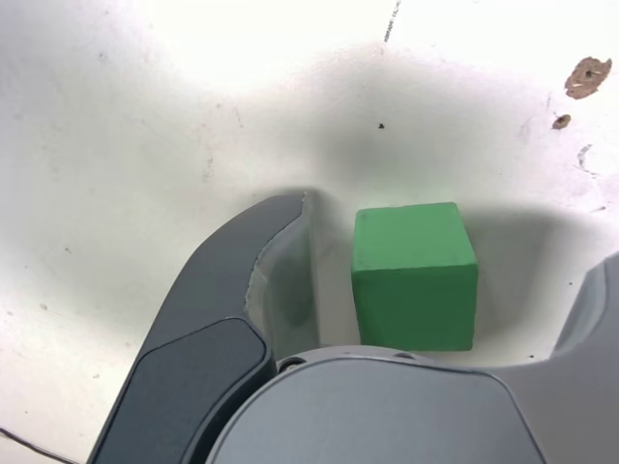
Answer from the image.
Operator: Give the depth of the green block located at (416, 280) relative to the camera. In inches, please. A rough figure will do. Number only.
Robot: 4
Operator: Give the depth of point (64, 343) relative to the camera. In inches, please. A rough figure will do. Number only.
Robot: 9
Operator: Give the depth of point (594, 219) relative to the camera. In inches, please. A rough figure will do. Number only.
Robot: 6
